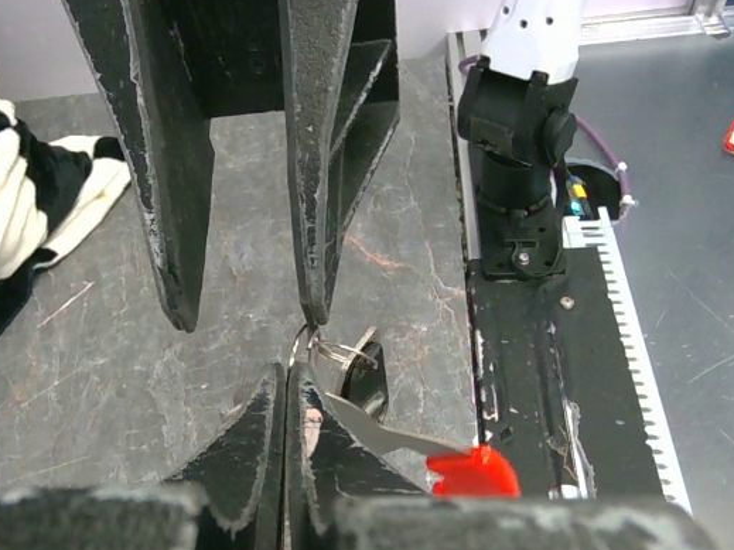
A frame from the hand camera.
the spot at pixel 409,204 distance from viewpoint - 24.7 in
the spot at pixel 508,31 z distance from camera - 18.7 in
depth reading for the spot at pixel 225,75 - 7.1 in
